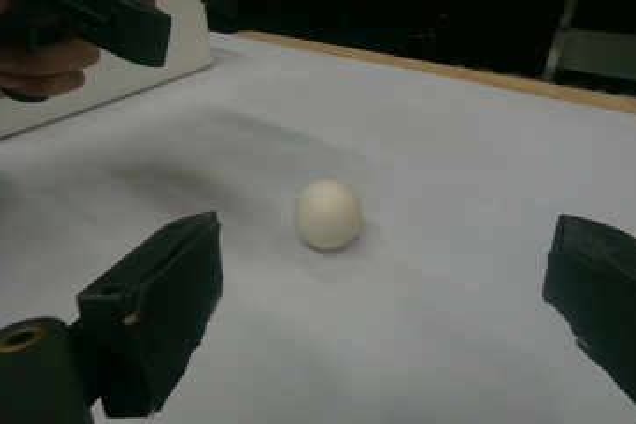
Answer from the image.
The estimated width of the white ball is 1.5 inches.
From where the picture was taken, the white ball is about 8.1 inches away.
